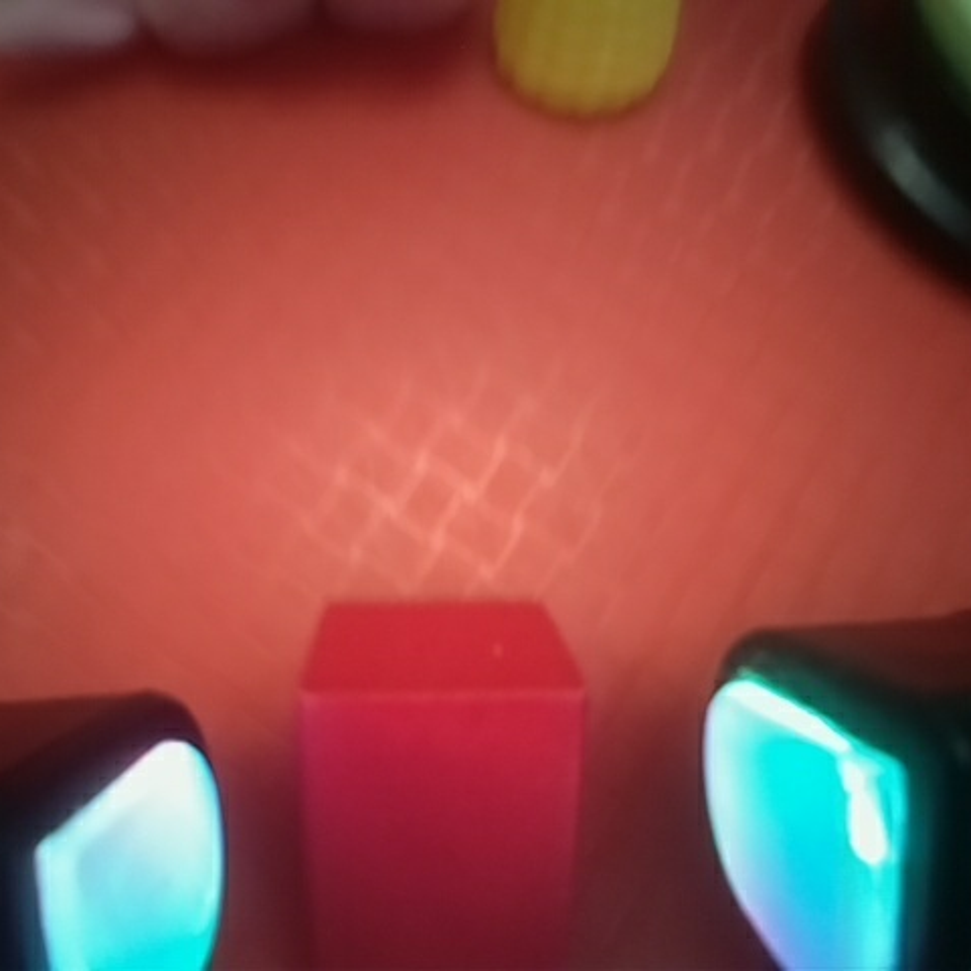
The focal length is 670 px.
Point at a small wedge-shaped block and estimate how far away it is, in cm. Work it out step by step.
Position in the image: (442, 781)
Opposite edges: (300, 784), (579, 784)
Size in pixels = 579 - 300 = 279 px
True size ≈ 2.8 cm
Depth = focal length · true size / size in pixels = 670 · 2.8 / 279 = 6.7 cm
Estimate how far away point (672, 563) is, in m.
0.098
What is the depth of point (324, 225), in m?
0.107
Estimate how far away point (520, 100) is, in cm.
11.5
